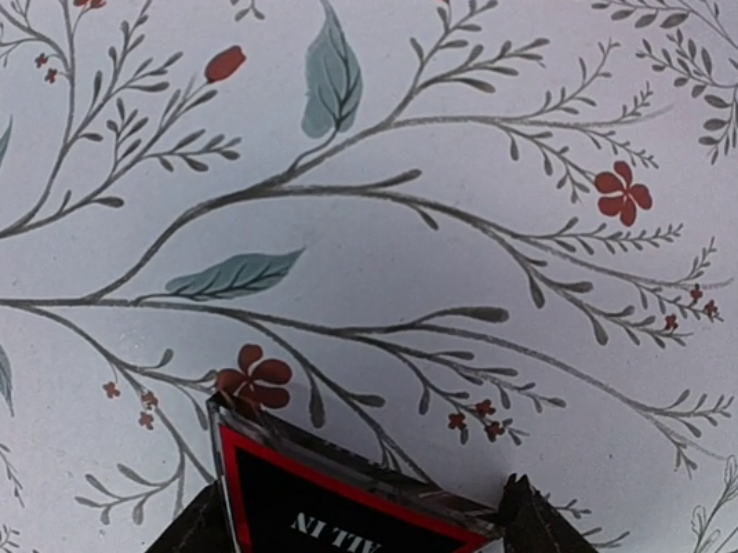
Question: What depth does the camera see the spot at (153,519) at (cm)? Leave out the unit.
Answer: 9.6

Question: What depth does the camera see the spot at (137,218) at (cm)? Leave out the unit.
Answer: 9.3

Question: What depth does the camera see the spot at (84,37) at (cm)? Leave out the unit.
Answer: 9.1

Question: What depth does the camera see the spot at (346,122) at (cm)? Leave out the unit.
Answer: 9.3

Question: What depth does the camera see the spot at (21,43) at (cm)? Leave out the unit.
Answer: 9.0

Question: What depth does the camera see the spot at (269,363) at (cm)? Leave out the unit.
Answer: 9.4

